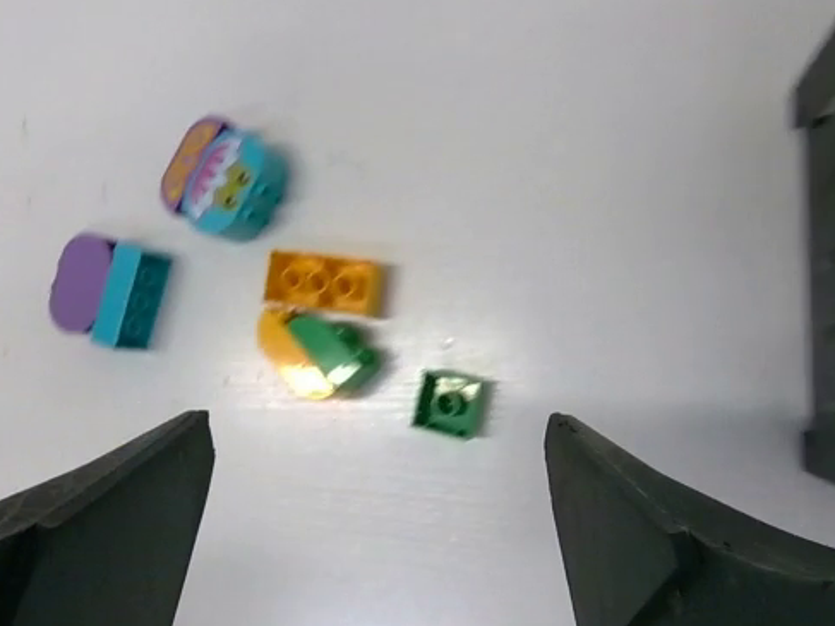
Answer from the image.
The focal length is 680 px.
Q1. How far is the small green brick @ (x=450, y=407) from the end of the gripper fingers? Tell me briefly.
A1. Approximately 20.9 centimetres.

